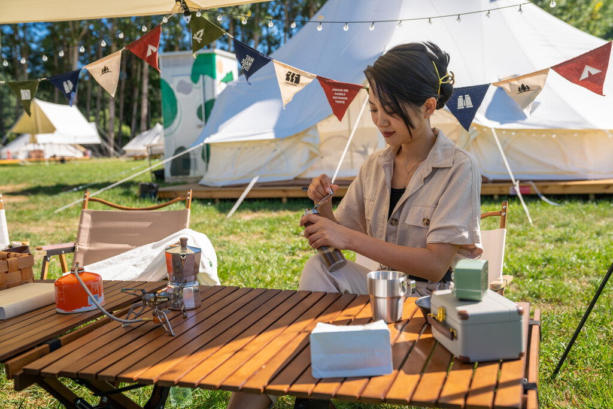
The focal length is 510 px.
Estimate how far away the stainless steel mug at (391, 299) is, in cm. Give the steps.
Opposite edges: (390, 270), (390, 323)
Actual size ≈ 15.1 cm
Size in pixels = 323 - 270 = 53 px
Depth = focal length × actual size / size in pixels = 510 × 15.1 / 53 = 145.3 cm
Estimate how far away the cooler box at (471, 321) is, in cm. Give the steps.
Opposite edges: (427, 320), (528, 320)
Actual size ≈ 23.4 cm
Size in pixels = 528 - 427 = 101 px
Depth = focal length × actual size / size in pixels = 510 × 23.4 / 101 = 118.2 cm
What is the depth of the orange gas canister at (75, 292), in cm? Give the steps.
Opposite edges: (54, 290), (103, 290)
Actual size ≈ 15.8 cm
Size in pixels = 103 - 54 = 49 px
Depth = focal length × actual size / size in pixels = 510 × 15.8 / 49 = 164.4 cm
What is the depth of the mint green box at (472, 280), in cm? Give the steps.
Opposite edges: (471, 259), (471, 300)
Actual size ≈ 10.2 cm
Size in pixels = 300 - 259 = 41 px
Depth = focal length × actual size / size in pixels = 510 × 10.2 / 41 = 126.9 cm
